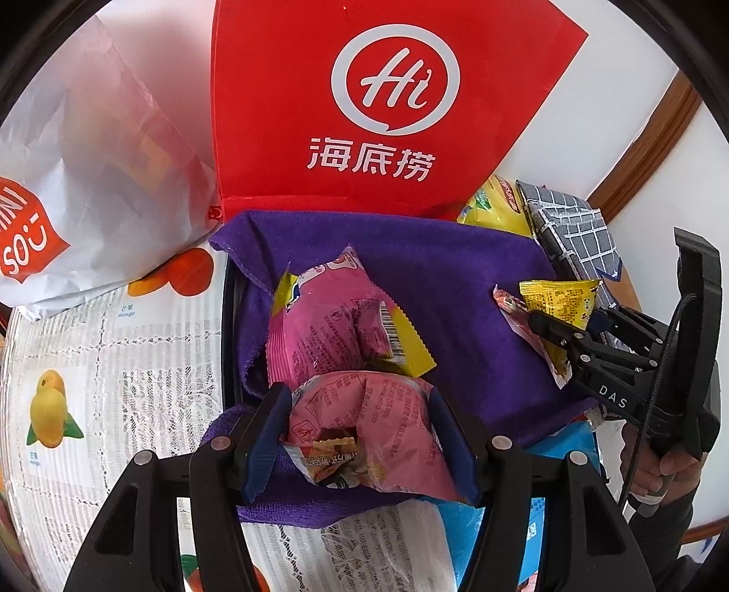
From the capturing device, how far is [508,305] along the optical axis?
0.25m

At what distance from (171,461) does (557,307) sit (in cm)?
24.2

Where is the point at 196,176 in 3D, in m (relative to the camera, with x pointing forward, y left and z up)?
(0.184, 0.138, 0.118)

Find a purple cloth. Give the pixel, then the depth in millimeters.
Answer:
[456,273], 259 millimeters

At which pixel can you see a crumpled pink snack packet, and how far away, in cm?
(374,437), 9.3 cm

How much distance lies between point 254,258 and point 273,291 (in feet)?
0.09

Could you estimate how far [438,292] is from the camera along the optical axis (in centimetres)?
24.4

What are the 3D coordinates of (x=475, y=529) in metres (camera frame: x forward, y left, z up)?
(0.103, -0.059, -0.109)

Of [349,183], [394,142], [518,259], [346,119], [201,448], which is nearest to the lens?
[201,448]

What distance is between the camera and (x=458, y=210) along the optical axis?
250 mm

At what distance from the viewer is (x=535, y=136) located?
28.6cm

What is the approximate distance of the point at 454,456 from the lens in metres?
0.08

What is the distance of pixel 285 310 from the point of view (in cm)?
13.5

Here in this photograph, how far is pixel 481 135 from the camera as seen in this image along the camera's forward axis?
16.7 cm

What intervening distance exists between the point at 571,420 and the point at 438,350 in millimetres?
141

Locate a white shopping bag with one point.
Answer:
(91,182)

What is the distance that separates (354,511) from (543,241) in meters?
0.35

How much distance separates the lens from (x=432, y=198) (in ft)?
0.74

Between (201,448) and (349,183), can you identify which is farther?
(349,183)

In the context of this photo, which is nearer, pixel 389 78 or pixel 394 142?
pixel 389 78
